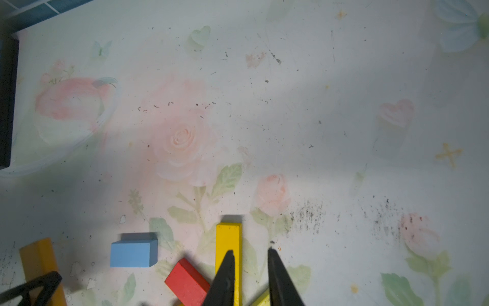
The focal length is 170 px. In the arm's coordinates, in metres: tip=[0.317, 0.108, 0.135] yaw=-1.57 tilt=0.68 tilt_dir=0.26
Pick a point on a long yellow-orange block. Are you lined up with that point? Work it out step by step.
Long yellow-orange block: pixel (41, 267)
Going straight down, the gripper lands at: (266, 220)
Offset right in the picture: about -0.256 m
Offset up in the picture: about -0.049 m
Picture right, in the arm's axes = (cos(yaw), sin(yaw)) = (cos(-1.57), sin(-1.57)) = (0.001, -1.000)
Picture up, in the arm's axes = (-sin(yaw), cos(yaw)) = (1.000, 0.001)
Move = offset right * picture right + offset up * picture up = -0.256 * (0.001, -1.000) + (-0.049) * (1.000, 0.001) = (-0.049, 0.256) m
New position = tip + move = (0.317, 0.108) + (-0.049, 0.256) = (0.268, 0.364) m
Distance to move = sqrt((-0.049)^2 + 0.256^2) = 0.261 m
Lined up (within 0.02 m)? 0.261 >= 0.02, so no
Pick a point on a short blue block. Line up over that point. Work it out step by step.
Short blue block: pixel (131, 253)
Going straight down, the gripper lands at: (266, 220)
Offset right in the picture: about -0.177 m
Offset up in the picture: about -0.042 m
Picture right, in the arm's axes = (cos(yaw), sin(yaw)) = (cos(-1.57), sin(-1.57)) = (0.001, -1.000)
Picture up, in the arm's axes = (-sin(yaw), cos(yaw)) = (1.000, 0.001)
Move = offset right * picture right + offset up * picture up = -0.177 * (0.001, -1.000) + (-0.042) * (1.000, 0.001) = (-0.042, 0.177) m
New position = tip + move = (0.317, 0.108) + (-0.042, 0.177) = (0.275, 0.285) m
Distance to move = sqrt((-0.042)^2 + 0.177^2) = 0.182 m
Lined up to begin with (within 0.02 m)? 0.182 >= 0.02, so no
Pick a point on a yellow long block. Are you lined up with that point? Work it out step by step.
Yellow long block: pixel (230, 231)
Going straight down, the gripper lands at: (266, 220)
Offset right in the picture: about -0.043 m
Offset up in the picture: about -0.010 m
Picture right, in the arm's axes = (cos(yaw), sin(yaw)) = (cos(-1.57), sin(-1.57)) = (0.001, -1.000)
Picture up, in the arm's axes = (-sin(yaw), cos(yaw)) = (1.000, 0.001)
Move = offset right * picture right + offset up * picture up = -0.043 * (0.001, -1.000) + (-0.010) * (1.000, 0.001) = (-0.010, 0.043) m
New position = tip + move = (0.317, 0.108) + (-0.010, 0.043) = (0.307, 0.151) m
Distance to move = sqrt((-0.010)^2 + 0.043^2) = 0.044 m
Lined up (within 0.02 m)? 0.044 >= 0.02, so no
